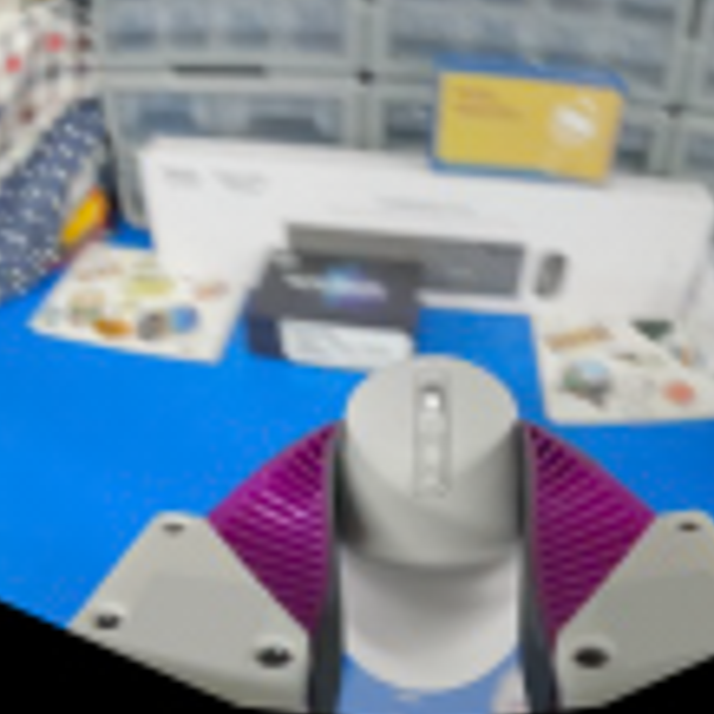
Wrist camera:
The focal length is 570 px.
> Give me the depth of the spot at pixel (153,108). Measure in meters.
~0.516m
> is the spot at pixel (658,9) behind the spot at pixel (442,651) depth-wise
Yes or no?
yes
> Please identify which of the spot at pixel (88,311) and the spot at pixel (651,199) is nearest the camera.
the spot at pixel (651,199)
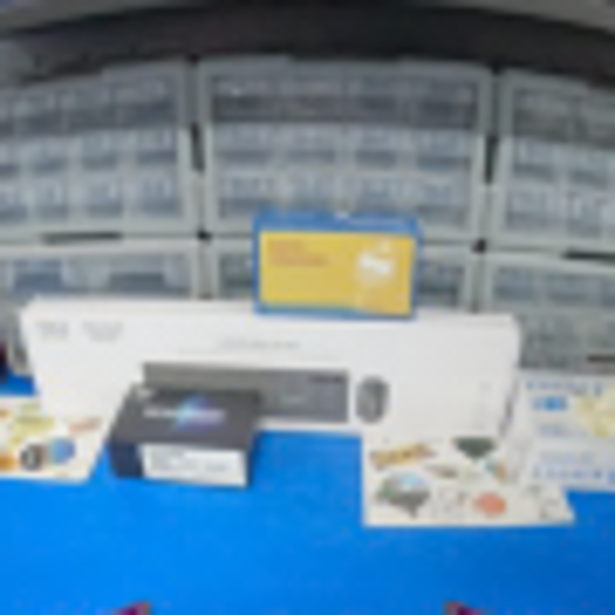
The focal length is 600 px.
> Give me the depth of the spot at pixel (550,10). Measure in meters.
~0.363m
> is the spot at pixel (379,160) behind the spot at pixel (440,550) depth-wise
Yes or no?
yes
